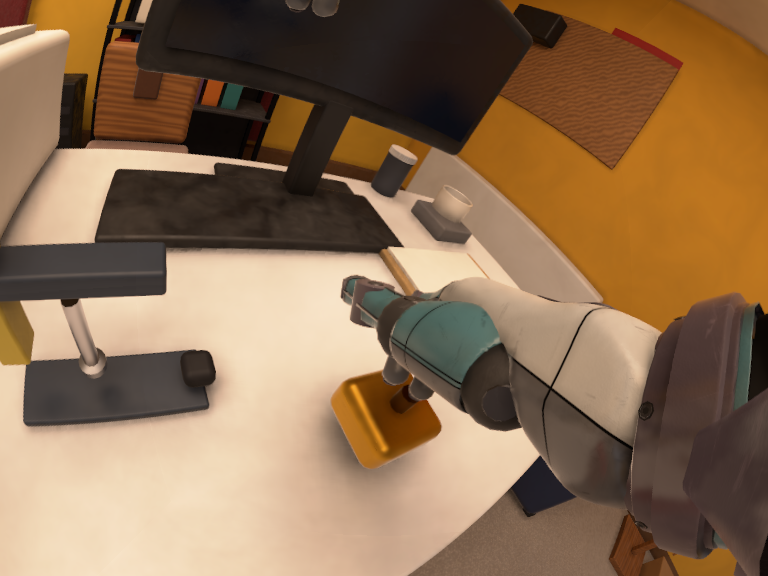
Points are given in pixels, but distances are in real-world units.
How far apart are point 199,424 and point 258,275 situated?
20.6 cm

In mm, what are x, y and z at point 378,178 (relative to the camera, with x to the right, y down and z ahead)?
(-14, -270, 747)

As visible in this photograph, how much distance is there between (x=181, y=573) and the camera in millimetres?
123

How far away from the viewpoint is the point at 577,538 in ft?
3.380

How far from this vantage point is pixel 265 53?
0.309 m

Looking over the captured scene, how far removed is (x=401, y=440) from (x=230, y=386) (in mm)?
162

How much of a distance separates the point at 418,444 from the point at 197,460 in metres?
0.185

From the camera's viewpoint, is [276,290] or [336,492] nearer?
[336,492]

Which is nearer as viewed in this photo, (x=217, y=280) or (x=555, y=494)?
(x=217, y=280)

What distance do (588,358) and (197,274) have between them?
377mm

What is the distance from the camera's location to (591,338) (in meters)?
0.066

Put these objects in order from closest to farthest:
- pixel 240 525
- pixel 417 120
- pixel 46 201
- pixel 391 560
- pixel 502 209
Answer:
pixel 240 525 → pixel 391 560 → pixel 46 201 → pixel 417 120 → pixel 502 209

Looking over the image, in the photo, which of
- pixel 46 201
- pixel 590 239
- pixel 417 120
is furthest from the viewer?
pixel 590 239

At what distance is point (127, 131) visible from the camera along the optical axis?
789 millimetres

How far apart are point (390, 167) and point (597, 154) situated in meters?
1.628

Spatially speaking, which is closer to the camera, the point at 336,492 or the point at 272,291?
the point at 336,492

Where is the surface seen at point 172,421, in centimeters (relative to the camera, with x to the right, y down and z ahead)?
(-17.7, 11.2, 20.6)

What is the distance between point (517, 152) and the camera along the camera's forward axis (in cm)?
197.1

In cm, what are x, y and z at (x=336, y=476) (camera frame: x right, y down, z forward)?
(-4.3, 17.0, 24.7)

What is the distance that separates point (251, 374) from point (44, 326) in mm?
229

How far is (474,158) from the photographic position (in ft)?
7.383

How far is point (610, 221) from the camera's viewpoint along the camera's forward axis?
1.530m

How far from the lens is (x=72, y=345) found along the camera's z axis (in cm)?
18.6
